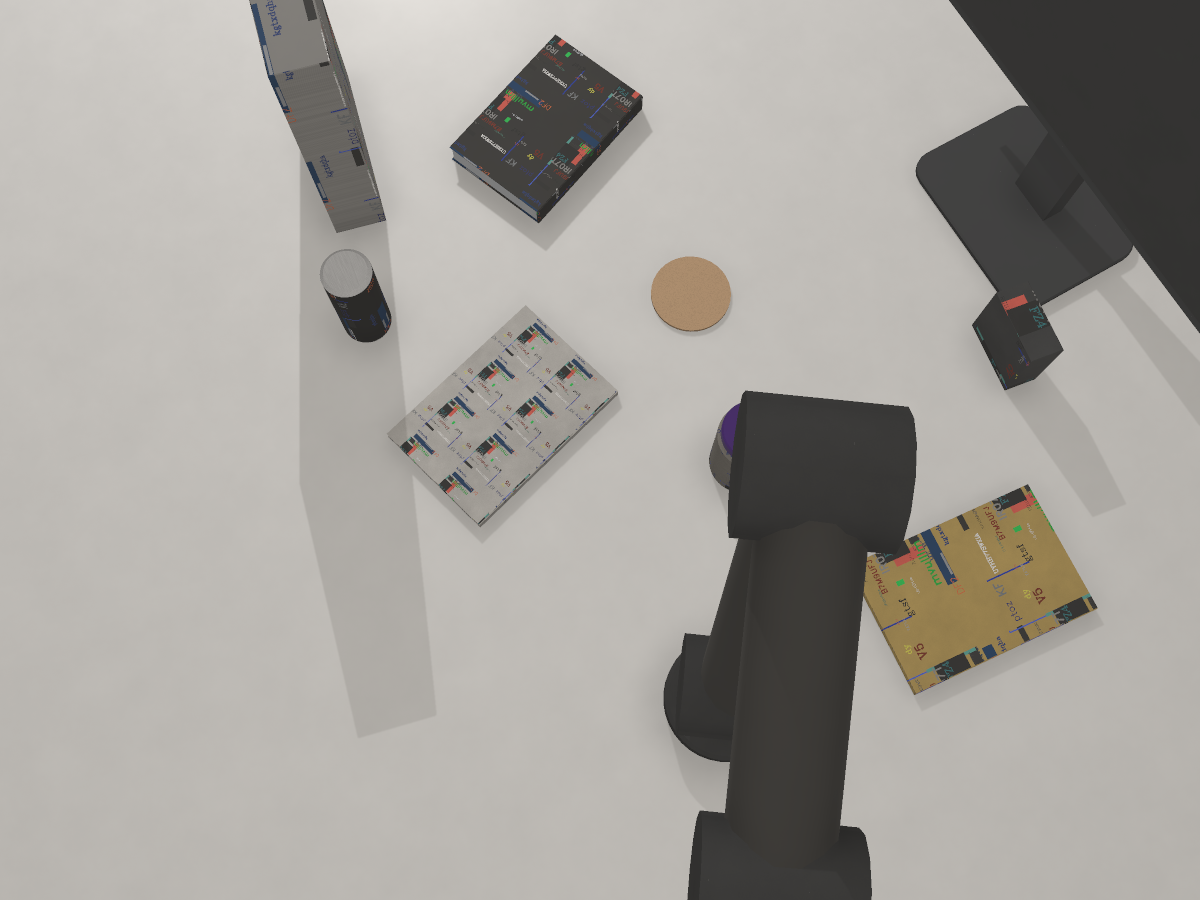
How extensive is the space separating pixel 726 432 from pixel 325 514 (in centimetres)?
43.5

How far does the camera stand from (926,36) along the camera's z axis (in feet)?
4.94

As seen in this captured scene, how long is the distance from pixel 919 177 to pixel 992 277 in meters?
0.14

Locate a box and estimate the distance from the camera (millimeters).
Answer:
(319, 107), 1196 millimeters

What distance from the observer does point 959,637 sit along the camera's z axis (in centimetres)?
129.6

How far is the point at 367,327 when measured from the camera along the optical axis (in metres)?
1.35

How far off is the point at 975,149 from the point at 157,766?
111.4cm

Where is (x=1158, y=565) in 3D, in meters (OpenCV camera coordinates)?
(0.587, 0.121, 1.328)

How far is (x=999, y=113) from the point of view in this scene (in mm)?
1478

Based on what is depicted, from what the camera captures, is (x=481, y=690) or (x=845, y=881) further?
(x=481, y=690)

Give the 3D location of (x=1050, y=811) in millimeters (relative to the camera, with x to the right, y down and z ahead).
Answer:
(448, 360, 1257)

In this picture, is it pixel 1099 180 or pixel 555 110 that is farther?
pixel 555 110

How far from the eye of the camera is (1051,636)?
1306 mm

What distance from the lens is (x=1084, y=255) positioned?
141.6 cm

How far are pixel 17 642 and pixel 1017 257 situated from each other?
1.15 metres

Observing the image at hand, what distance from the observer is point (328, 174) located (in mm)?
1311

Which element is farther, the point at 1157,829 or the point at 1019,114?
the point at 1019,114

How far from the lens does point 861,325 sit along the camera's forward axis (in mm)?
1403
